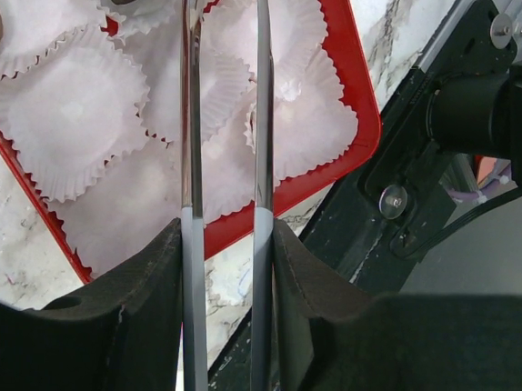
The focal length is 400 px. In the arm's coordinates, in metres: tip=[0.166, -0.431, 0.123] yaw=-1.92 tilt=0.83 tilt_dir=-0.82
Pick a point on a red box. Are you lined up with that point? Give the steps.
Red box: at (224, 232)
Spot straight below the gripper: (162, 186)
Offset right in the picture ≈ 0.025 m
Offset up in the picture ≈ -0.023 m
Picture right, in the arm's axes = (cos(yaw), sin(yaw)) = (cos(-1.92), sin(-1.92)) = (-0.342, -0.940)
Picture up, in the arm's axes = (-sin(yaw), cos(yaw)) = (0.940, -0.342)
Move = offset right × picture right + offset up × picture up = 0.025 × (-0.342, -0.940) + (-0.023) × (0.940, -0.342) = (-0.030, -0.016) m
New position = tip + move = (0.166, -0.431) + (-0.030, -0.016) = (0.136, -0.447) m
Distance to move = √((-0.030)² + (-0.016)²) = 0.034 m
Lined up (within 0.02 m)? 0.034 ≥ 0.02, so no
